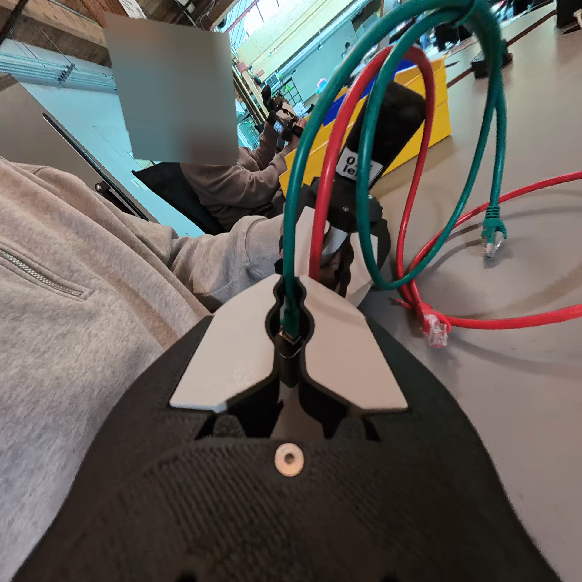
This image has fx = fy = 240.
Prompt: Which object has the greater depth, the spot at x=107, y=352 or the spot at x=142, y=290?
Response: The spot at x=142, y=290

Prompt: The spot at x=145, y=359 is how far from the camera?
Response: ~236 mm

Prompt: What distance is the spot at x=88, y=419 from the camera at?
Response: ~184 mm

Prompt: distance camera the spot at x=73, y=328
Response: ~207 mm

